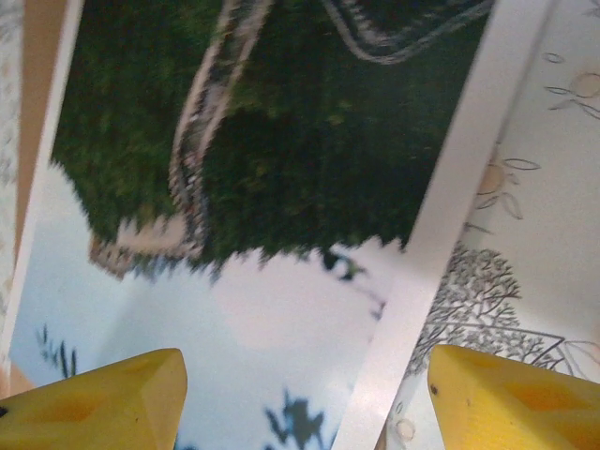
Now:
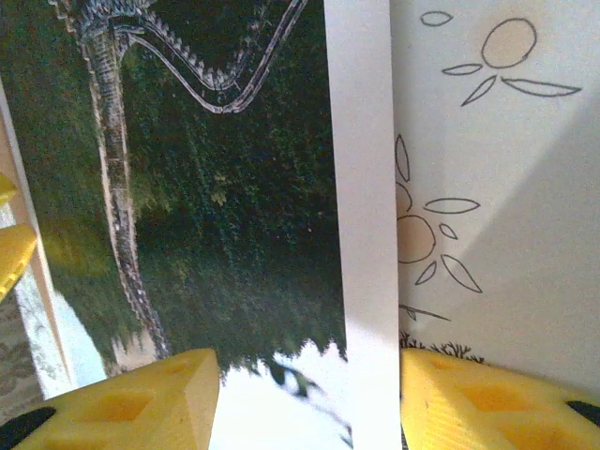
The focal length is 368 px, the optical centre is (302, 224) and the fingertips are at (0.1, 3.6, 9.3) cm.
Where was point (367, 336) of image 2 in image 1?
[429, 240]
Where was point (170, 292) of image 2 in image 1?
[234, 184]
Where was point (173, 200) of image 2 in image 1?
[282, 109]
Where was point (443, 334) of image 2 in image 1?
[485, 243]
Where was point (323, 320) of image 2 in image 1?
[395, 221]
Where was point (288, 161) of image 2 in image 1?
[414, 109]
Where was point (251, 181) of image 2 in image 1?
[373, 114]
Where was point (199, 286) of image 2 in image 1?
[275, 183]
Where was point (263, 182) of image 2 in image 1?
[384, 117]
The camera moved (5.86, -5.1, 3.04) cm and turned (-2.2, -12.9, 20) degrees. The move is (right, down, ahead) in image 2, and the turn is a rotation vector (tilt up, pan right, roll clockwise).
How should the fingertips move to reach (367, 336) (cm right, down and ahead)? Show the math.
Same point in image 1: (429, 240)
Lens distortion: small
Without the rotation = (429, 240) rotated by (2.2, 12.9, -20) degrees = (525, 162)
Disparity in y = 162 - 336 = -174 px
Pixels from centre = 162 - 224 = -62 px
Depth = (focal length · move down - pixels from centre · move ahead) / disparity = (368 · (-5.1) - (-62) · 3.04) / (-174) = (-1876.8 - (-188.48)) / (-174) = -1688.32 / (-174) = 9.7 cm
Right of the camera = (x - centre x) · depth / focal length = (367 - 302) · 9.7 / 368 = 1.7 cm
Down from the camera = (y - centre y) · depth / focal length = (336 - 224) · 9.7 / 368 = 3.0 cm
From the fingertips = (right, down, depth) - fingertips = (1.7, 3.0, 9.7) - (0.1, 3.6, 9.3) = (1.6, -0.6, 0.4) cm
If I closed now, would that point be between the fingertips? maybe
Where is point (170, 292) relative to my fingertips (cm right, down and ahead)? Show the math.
Same point in image 1: (234, 184)
Lens distortion: small
Without the rotation = (234, 184) rotated by (2.2, 12.9, -20) degrees = (304, 182)
Disparity in x = 304 - 170 = 134 px
Pixels from centre = 304 - 302 = 2 px
Depth = (focal length · move right - pixels from centre · move ahead) / disparity = (368 · 5.86 - 2 · 3.04) / 134 = (2156.48 - 6.08) / 134 = 2150.4 / 134 = 16.0 cm
Right of the camera = (x - centre x) · depth / focal length = (170 - 302) · 16.0 / 368 = -5.7 cm
Down from the camera = (y - centre y) · depth / focal length = (292 - 224) · 16.0 / 368 = 3.0 cm
From the fingertips = (right, down, depth) - fingertips = (-5.7, 3.0, 16.0) - (0.1, 3.6, 9.3) = (-5.8, -0.6, 6.7) cm
If I closed now, would that point be between the fingertips? no
